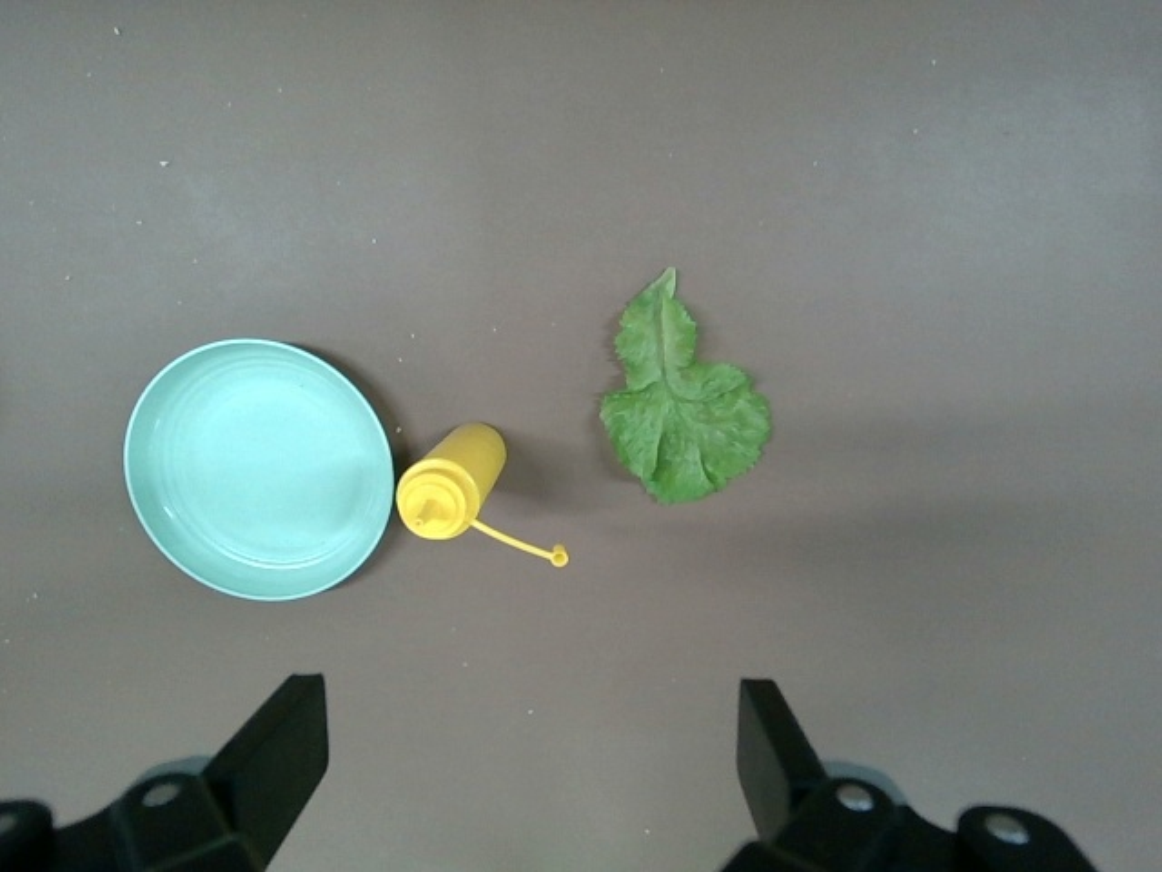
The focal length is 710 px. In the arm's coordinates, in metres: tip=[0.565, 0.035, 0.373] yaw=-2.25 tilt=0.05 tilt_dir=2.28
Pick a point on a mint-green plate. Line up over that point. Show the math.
Mint-green plate: pixel (260, 476)
Where the gripper would land: (571, 435)
Gap right in the picture ≈ -0.238 m
Gap up in the picture ≈ -0.028 m
Picture right, in the arm's axes = (cos(yaw), sin(yaw)) = (cos(-2.25), sin(-2.25)) = (-0.628, -0.778)
Picture up, in the arm's axes = (-sin(yaw), cos(yaw)) = (0.778, -0.628)
Move = gap right * picture right + gap up * picture up = -0.238 * (-0.628, -0.778) + (-0.028) * (0.778, -0.628) = (0.128, 0.203) m
Goal = tip + move = (0.565, 0.035) + (0.128, 0.203) = (0.693, 0.238) m
Length of the move = sqrt(0.128^2 + 0.203^2) = 0.240 m
Already lined up (within 0.02 m)? 0.240 >= 0.02, so no
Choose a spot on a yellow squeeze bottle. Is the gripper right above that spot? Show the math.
Yellow squeeze bottle: pixel (442, 495)
Where the gripper would land: (571, 435)
Gap right in the picture ≈ -0.068 m
Gap up in the picture ≈ -0.007 m
Picture right, in the arm's axes = (cos(yaw), sin(yaw)) = (cos(-2.25), sin(-2.25)) = (-0.628, -0.778)
Picture up, in the arm's axes = (-sin(yaw), cos(yaw)) = (0.778, -0.628)
Move = gap right * picture right + gap up * picture up = -0.068 * (-0.628, -0.778) + (-0.007) * (0.778, -0.628) = (0.037, 0.057) m
Goal = tip + move = (0.565, 0.035) + (0.037, 0.057) = (0.602, 0.092) m
Length of the move = sqrt(0.037^2 + 0.057^2) = 0.068 m
Lined up (within 0.02 m)? 0.068 >= 0.02, so no
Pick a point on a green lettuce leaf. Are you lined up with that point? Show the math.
Green lettuce leaf: pixel (687, 426)
Where the gripper would land: (571, 435)
Gap right in the picture ≈ 0.088 m
Gap up in the picture ≈ 0.008 m
Picture right, in the arm's axes = (cos(yaw), sin(yaw)) = (cos(-2.25), sin(-2.25)) = (-0.628, -0.778)
Picture up, in the arm's axes = (-sin(yaw), cos(yaw)) = (0.778, -0.628)
Move = gap right * picture right + gap up * picture up = 0.088 * (-0.628, -0.778) + 0.008 * (0.778, -0.628) = (-0.049, -0.073) m
Goal = tip + move = (0.565, 0.035) + (-0.049, -0.073) = (0.516, -0.038) m
Length of the move = sqrt((-0.049)^2 + (-0.073)^2) = 0.088 m
Lined up (within 0.02 m)? 0.088 >= 0.02, so no
